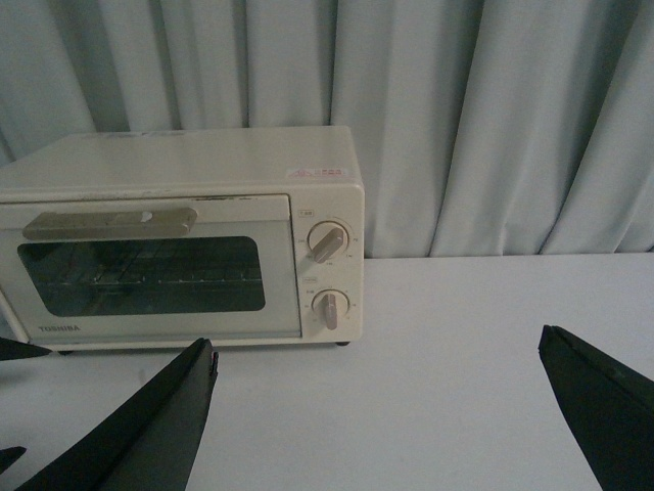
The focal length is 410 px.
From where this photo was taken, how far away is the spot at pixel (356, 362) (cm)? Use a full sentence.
The z-distance from the camera to the spot at pixel (356, 362) is 44.4cm.

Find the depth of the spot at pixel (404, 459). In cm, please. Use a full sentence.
The spot at pixel (404, 459) appears at a camera distance of 34.8cm.

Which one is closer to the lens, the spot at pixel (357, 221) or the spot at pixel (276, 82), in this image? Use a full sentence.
Checking the spot at pixel (357, 221) against the spot at pixel (276, 82), the one with less depth is the spot at pixel (357, 221).

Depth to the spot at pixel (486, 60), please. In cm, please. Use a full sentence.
The z-distance from the camera to the spot at pixel (486, 60) is 44.6cm.

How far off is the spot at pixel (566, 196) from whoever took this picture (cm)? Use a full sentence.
The camera sees the spot at pixel (566, 196) at a depth of 56.0cm.

